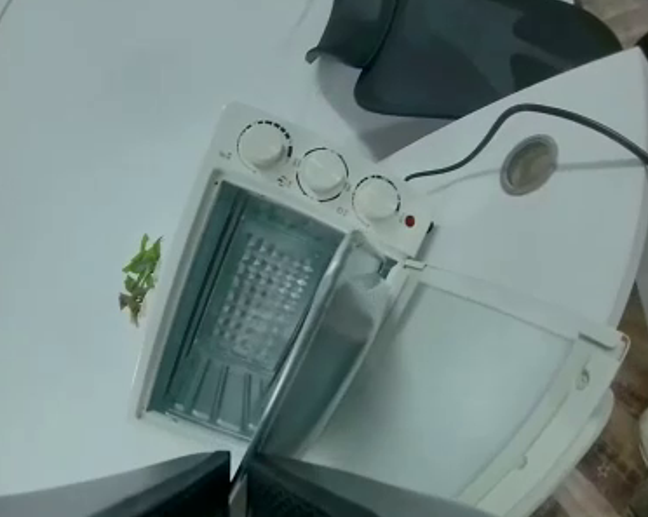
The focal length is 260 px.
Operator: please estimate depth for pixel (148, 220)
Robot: about 58.7 cm
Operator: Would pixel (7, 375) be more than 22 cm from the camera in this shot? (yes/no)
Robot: yes
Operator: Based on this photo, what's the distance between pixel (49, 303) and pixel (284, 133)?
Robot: about 85.2 cm
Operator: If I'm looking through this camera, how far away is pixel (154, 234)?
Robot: about 59.2 cm
